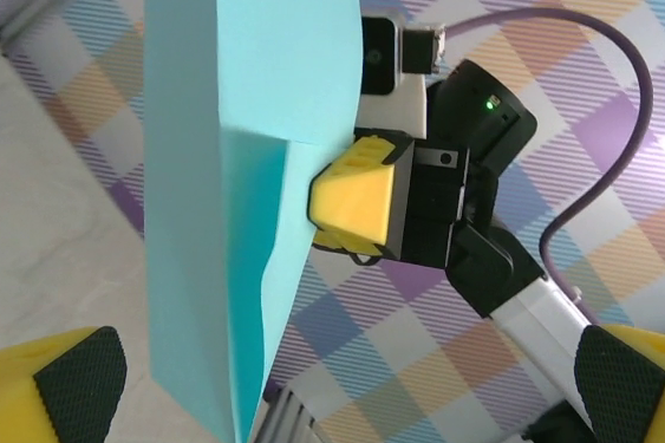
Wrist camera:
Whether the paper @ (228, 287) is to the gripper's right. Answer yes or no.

no

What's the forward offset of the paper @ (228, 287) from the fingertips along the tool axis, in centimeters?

Something like 4.1 centimeters.

